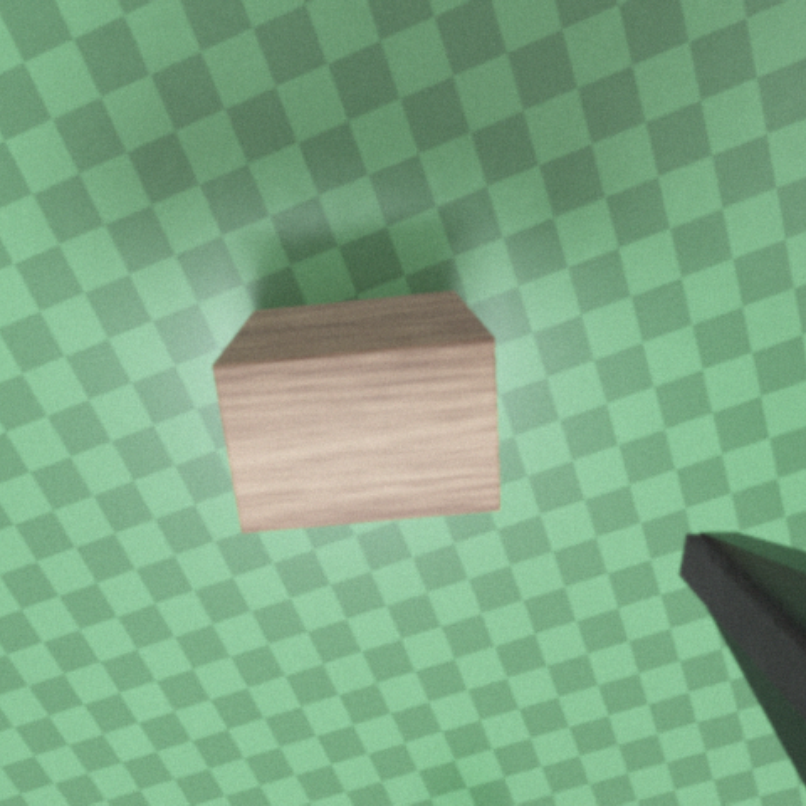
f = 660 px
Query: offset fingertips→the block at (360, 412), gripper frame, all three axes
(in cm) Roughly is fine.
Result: 0 cm right / 0 cm up / 5 cm forward.
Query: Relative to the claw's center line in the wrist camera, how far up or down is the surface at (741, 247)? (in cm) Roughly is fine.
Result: 3 cm up.
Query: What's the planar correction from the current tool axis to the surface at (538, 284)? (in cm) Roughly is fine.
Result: 6 cm right / 2 cm up.
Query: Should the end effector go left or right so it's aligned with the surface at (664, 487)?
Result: Right.
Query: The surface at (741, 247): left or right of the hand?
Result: Right.
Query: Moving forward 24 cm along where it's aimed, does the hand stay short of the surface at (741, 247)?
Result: No.
